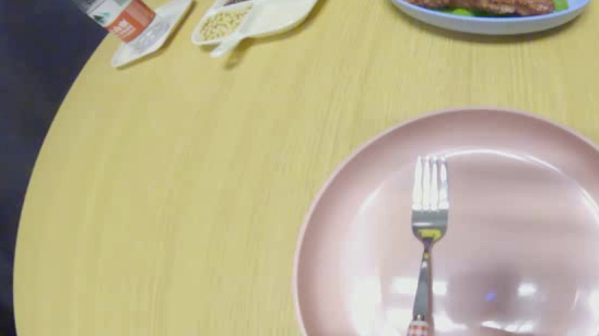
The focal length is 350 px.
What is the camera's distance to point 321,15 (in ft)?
1.095

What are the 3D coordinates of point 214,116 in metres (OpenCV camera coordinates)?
(-0.080, -0.053, 0.312)

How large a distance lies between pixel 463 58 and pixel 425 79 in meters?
0.040

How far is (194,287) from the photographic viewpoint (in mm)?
240

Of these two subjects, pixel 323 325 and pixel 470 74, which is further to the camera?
pixel 470 74

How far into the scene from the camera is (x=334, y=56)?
11.53 inches

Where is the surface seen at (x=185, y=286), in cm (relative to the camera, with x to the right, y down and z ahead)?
(-9.3, 9.6, 24.4)

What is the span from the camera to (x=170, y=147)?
0.319m

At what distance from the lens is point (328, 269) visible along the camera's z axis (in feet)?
0.621

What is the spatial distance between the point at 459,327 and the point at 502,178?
0.102 meters

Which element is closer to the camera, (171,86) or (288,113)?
(288,113)

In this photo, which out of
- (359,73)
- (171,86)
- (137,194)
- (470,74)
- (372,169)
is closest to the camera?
(372,169)

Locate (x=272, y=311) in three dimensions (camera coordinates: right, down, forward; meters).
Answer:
(-0.023, 0.101, 0.207)

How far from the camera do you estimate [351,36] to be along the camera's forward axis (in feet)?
0.981

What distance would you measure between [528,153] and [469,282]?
9.6 cm

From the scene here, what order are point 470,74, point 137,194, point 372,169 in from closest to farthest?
point 372,169
point 470,74
point 137,194

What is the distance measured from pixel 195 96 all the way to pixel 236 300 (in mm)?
227

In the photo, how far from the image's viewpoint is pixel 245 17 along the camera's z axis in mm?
348

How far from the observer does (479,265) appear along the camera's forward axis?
16.3 centimetres

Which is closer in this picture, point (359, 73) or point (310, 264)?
point (310, 264)

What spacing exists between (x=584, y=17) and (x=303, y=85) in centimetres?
27.1

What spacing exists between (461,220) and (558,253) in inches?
2.35

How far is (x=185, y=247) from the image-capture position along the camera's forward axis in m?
0.258
